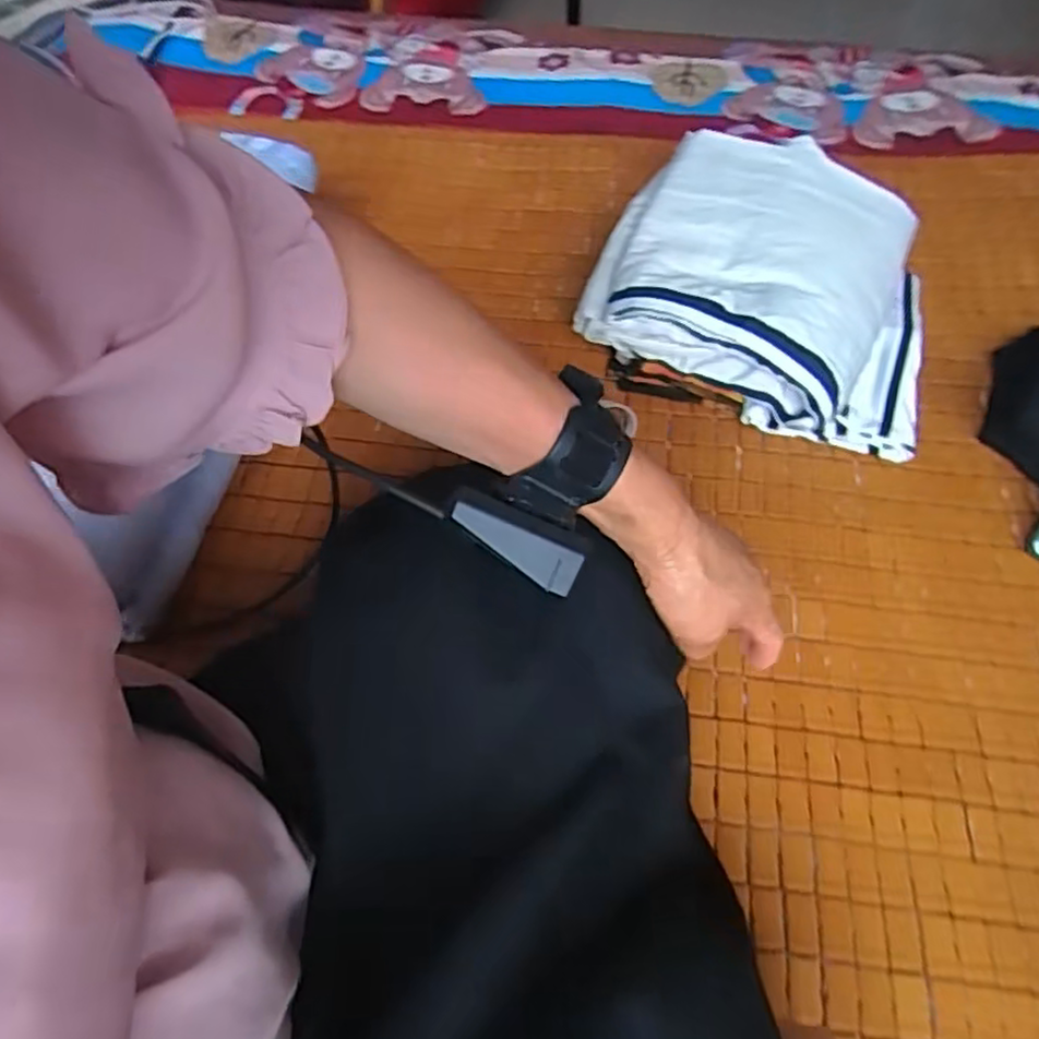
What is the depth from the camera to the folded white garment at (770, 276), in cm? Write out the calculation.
Edge pixels: (572, 316), (921, 316)
Real size across the view ≈ 32.2 cm
Apparent size = 921 - 572 = 349 px
Focal length ≈ 750 px
Distance = focal length × real size / apparent size = 750 × 32.2 / 349 = 69.2 cm
